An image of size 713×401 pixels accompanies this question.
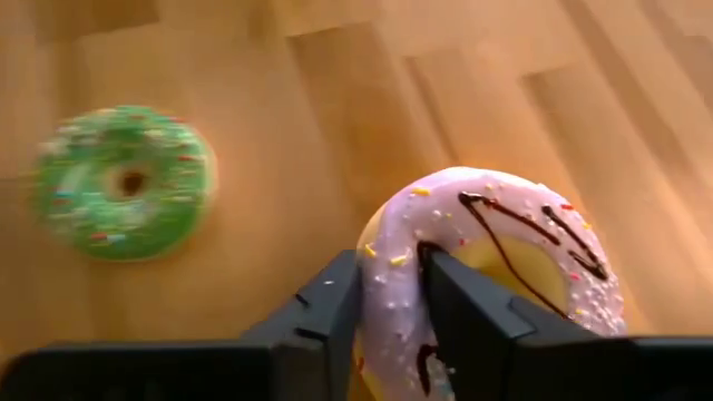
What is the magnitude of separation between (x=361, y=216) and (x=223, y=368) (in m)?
0.100

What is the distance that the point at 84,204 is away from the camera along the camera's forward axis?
0.348ft

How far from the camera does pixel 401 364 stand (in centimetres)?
9.3

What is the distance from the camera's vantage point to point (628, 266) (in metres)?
0.146

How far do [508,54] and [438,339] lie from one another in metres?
0.135

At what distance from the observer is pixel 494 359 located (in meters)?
0.064

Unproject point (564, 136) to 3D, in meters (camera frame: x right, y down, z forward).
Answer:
(0.089, -0.029, 0.158)

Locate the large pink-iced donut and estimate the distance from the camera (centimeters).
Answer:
[524,241], 10.5 centimeters

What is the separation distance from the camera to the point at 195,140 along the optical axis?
11.7 centimetres

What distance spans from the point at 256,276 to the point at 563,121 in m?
0.144

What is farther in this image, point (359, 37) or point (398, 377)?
point (359, 37)

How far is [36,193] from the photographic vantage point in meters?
0.105

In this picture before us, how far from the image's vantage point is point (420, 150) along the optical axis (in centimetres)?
14.4

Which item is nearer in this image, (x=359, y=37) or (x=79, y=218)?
(x=79, y=218)

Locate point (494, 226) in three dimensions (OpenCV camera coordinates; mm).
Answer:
(38, 7, 103)

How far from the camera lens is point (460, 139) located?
0.489 ft

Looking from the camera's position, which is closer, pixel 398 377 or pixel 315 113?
pixel 398 377

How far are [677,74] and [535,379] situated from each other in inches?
8.08
